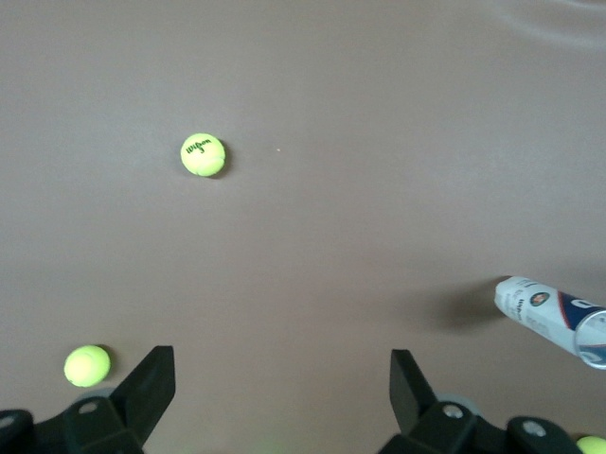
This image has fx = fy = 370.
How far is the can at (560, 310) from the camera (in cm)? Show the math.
True span ≈ 6.7 cm
Edge pixels: (545, 337), (570, 295)
Span in the image = √((570 - 545)² + (337 - 295)²) = 49 px
Distance = focal length · true span / span in the image = 370 · 6.7 / 49 = 50.6 cm
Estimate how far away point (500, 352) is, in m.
0.67
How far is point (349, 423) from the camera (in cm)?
67.7
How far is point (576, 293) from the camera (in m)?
0.66
